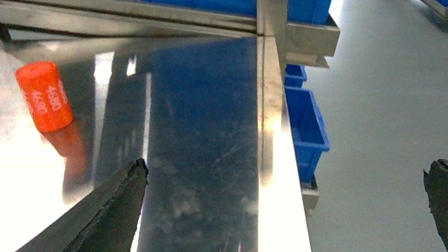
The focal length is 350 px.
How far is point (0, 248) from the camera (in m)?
0.313
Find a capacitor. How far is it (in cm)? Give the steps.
Location: (43, 96)
Endpoints: (32, 63), (58, 130)
Size in pixels = √((58 − 32)² + (130 − 63)²) = 72 px
Physical size ≈ 9.3 cm
Distance from the camera = focal length × physical size / size in pixels = 350 × 9.3 / 72 = 45.2 cm
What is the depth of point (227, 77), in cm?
60.0
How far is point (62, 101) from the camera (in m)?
0.457
